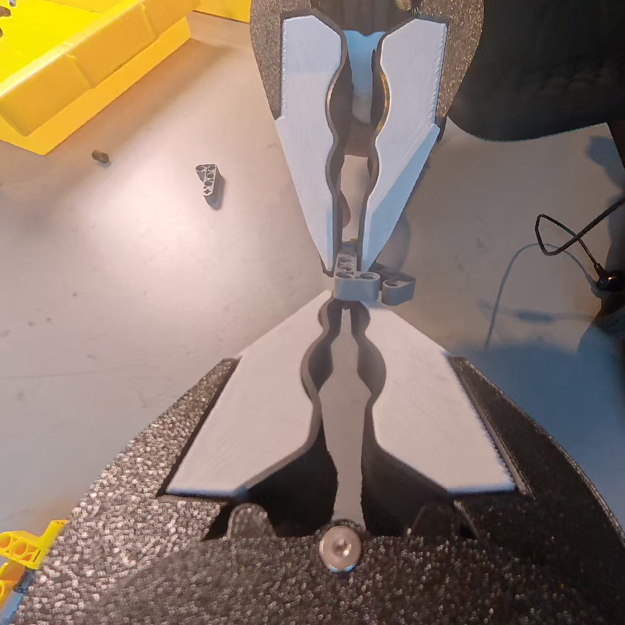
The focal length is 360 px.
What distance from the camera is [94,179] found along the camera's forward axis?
287mm

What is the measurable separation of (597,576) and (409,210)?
0.217 m

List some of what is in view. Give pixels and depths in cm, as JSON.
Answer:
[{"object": "dark grey L-shaped beam", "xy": [355, 281], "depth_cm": 12.4}, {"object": "yellow bin", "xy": [77, 80], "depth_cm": 28.7}, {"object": "grey angled beam", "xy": [209, 179], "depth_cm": 26.1}]

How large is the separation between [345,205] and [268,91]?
10.3cm

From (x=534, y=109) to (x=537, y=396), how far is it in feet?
0.684

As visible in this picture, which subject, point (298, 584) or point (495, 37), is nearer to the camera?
point (298, 584)

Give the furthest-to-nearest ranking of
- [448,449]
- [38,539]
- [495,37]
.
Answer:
[495,37] > [38,539] > [448,449]

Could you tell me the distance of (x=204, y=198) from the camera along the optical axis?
10.11 inches

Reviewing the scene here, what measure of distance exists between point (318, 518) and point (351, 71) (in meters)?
0.195

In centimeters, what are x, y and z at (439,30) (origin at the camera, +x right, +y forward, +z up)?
(5.0, 13.7, 10.9)

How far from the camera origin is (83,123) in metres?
0.321

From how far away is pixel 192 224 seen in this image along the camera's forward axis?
0.832 ft

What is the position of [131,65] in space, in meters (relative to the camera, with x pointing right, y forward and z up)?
(-0.150, 0.330, 0.208)

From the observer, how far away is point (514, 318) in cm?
18.8

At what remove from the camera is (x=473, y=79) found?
10.02 inches

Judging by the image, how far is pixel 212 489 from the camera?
6.5cm

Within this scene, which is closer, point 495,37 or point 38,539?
point 38,539

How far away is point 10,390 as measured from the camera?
0.689ft
